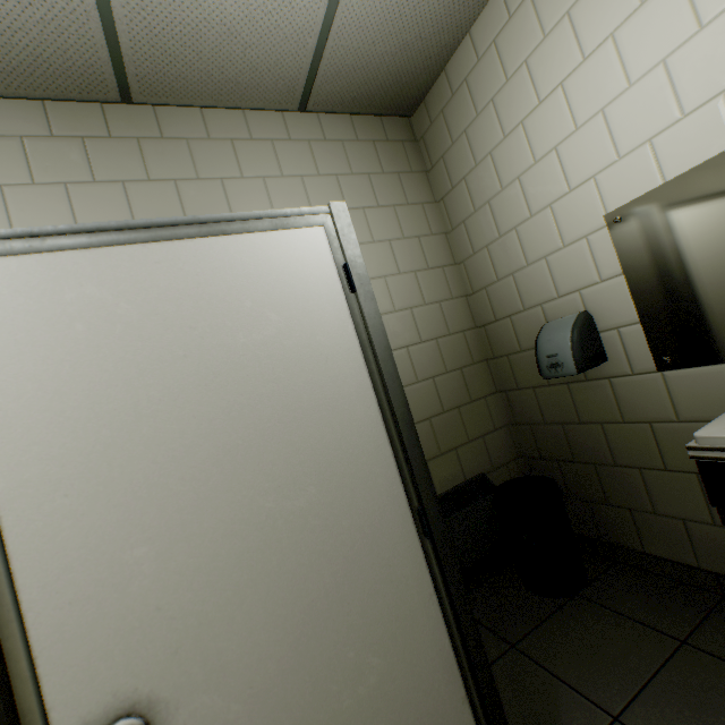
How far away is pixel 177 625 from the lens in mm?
721

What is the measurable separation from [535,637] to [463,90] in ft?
10.4

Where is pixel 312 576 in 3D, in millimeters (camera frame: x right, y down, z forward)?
(-116, 492, 835)

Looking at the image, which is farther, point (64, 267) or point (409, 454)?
point (409, 454)

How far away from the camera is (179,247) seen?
0.84 m

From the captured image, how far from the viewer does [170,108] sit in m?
2.08

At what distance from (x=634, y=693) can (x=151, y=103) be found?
141 inches

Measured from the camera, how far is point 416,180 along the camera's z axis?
2.71 metres

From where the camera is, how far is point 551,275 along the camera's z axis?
2102 mm

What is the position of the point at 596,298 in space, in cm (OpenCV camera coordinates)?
(123, -34, 191)

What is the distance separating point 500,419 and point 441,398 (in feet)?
1.72

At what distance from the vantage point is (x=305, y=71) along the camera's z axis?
2.11 m

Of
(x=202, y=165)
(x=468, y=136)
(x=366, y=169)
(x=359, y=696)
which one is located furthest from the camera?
(x=366, y=169)

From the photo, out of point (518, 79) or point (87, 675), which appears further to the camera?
point (518, 79)

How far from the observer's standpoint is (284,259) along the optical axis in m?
0.94

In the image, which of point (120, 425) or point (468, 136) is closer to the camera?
point (120, 425)

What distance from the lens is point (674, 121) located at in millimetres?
1470

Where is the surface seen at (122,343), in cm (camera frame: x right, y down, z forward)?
(-51, -4, 77)

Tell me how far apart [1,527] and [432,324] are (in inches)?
89.9

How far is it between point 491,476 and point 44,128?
10.7 feet

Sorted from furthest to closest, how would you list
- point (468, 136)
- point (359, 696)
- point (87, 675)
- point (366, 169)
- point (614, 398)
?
point (366, 169) > point (468, 136) > point (614, 398) > point (359, 696) > point (87, 675)

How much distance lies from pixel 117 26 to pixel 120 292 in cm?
167

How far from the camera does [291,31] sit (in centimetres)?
186
